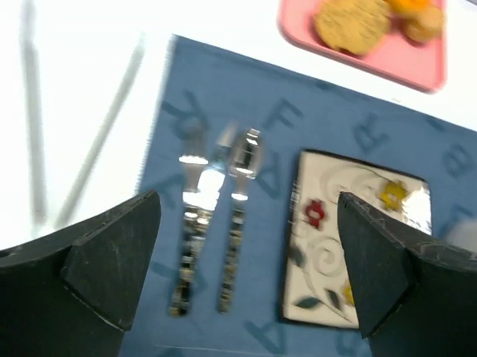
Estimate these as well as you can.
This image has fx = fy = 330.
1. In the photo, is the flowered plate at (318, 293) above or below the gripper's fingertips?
Below.
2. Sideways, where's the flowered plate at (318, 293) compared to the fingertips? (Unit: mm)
Right 76 millimetres.
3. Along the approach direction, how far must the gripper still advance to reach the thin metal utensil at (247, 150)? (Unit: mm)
177 millimetres.
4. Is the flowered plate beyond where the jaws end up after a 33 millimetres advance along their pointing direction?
Yes.
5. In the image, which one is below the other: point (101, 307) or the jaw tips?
Point (101, 307).
